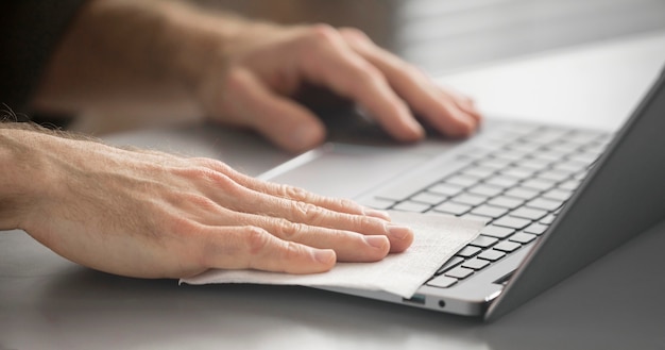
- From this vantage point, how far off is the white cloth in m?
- 0.690 metres
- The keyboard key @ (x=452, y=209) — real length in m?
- 0.019 metres
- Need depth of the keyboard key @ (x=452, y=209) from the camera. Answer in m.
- 0.789 metres
